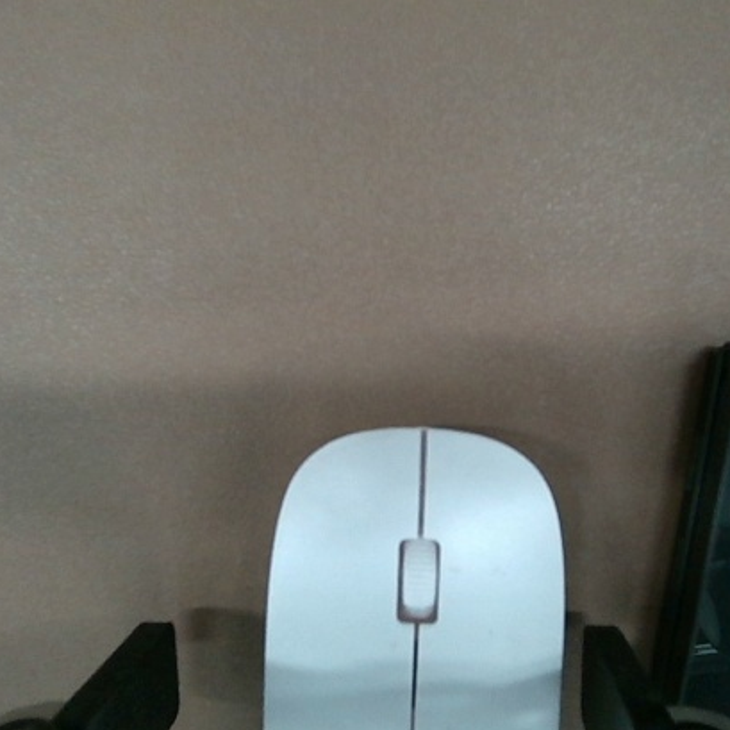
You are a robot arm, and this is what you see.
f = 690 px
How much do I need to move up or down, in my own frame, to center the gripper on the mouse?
up: 2 cm
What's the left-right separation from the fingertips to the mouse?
right: 1 cm
